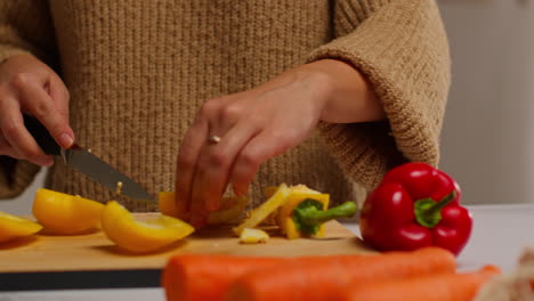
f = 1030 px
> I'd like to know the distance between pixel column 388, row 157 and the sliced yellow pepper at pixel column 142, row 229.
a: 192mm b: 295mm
b
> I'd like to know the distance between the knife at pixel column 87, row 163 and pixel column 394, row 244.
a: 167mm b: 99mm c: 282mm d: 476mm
c
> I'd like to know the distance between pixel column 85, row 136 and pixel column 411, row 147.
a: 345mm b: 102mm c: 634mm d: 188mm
a
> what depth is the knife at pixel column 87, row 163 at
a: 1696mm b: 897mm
b
